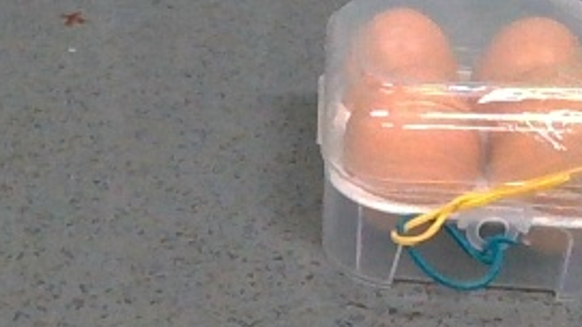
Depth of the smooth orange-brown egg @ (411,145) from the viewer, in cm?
24.9 cm.
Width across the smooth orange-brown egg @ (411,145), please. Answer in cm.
4.1 cm.
